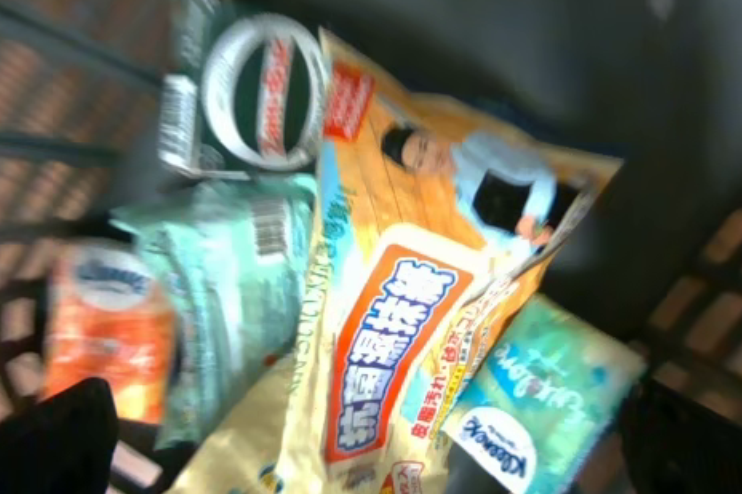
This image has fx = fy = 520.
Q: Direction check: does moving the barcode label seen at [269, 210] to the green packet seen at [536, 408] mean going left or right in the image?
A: Right
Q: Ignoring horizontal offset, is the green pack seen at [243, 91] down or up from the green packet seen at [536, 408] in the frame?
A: Up
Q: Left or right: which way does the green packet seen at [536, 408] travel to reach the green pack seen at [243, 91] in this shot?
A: Left
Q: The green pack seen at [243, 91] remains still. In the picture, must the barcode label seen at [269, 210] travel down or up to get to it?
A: Up
